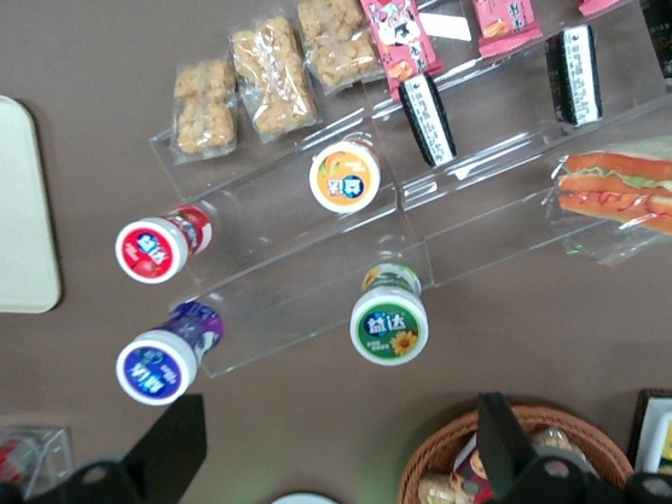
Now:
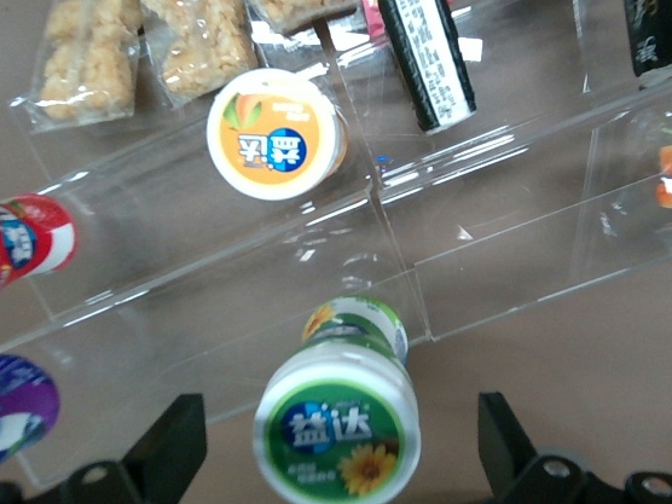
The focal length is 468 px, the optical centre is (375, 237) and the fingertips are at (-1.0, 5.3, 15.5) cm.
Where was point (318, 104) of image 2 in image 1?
[368, 160]
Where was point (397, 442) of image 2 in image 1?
[417, 330]
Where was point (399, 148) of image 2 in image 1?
[411, 161]
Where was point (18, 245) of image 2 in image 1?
[192, 239]
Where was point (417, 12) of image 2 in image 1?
[421, 103]
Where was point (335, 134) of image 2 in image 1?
[378, 174]
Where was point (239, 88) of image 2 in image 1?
[326, 154]
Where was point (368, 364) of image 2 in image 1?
[402, 295]
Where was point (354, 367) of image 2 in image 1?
[396, 296]
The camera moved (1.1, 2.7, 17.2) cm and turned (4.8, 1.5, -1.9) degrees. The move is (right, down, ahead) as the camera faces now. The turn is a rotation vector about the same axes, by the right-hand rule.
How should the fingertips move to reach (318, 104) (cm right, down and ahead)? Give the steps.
Match in image 1: (368, 160)
Lens distortion: small
Without the rotation = (368, 160) rotated by (-4.8, -1.5, 1.9) degrees = (358, 199)
Shift in y = 199 - 104 = 95 px
Pixels from centre = 199 - 237 = -38 px
Depth = (focal length * move down - pixels from centre * move ahead) / shift = (468 * 2.7 - (-38) * 17.2) / 95 = (1263.6 - (-653.6)) / 95 = 1917.2 / 95 = 20.2 cm
Right of the camera = (x - centre x) * depth / focal length = (318 - 375) * 20.2 / 468 = -2.5 cm
Down from the camera = (y - centre y) * depth / focal length = (104 - 237) * 20.2 / 468 = -5.7 cm
Offset = (right, down, depth) - fingertips = (-2.5, -5.7, 20.2) - (-1.0, 5.3, 15.5) = (-1.5, -11.0, 4.7) cm
Between the fingers? no
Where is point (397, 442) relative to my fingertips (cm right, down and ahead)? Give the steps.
Match in image 1: (417, 330)
Lens distortion: small
Without the rotation = (417, 330) rotated by (-4.8, -1.5, 1.9) degrees = (402, 372)
Shift in y = 372 - 442 = -70 px
Pixels from centre = 372 - 237 = 135 px
Depth = (focal length * move down - pixels from centre * move ahead) / shift = (468 * 2.7 - 135 * 17.2) / (-70) = (1263.6 - 2322) / (-70) = -1058.4 / (-70) = 15.1 cm
Right of the camera = (x - centre x) * depth / focal length = (397 - 375) * 15.1 / 468 = 0.7 cm
Down from the camera = (y - centre y) * depth / focal length = (442 - 237) * 15.1 / 468 = 6.6 cm
Offset = (right, down, depth) - fingertips = (0.7, 6.6, 15.1) - (-1.0, 5.3, 15.5) = (1.7, 1.3, -0.4) cm
Between the fingers? maybe
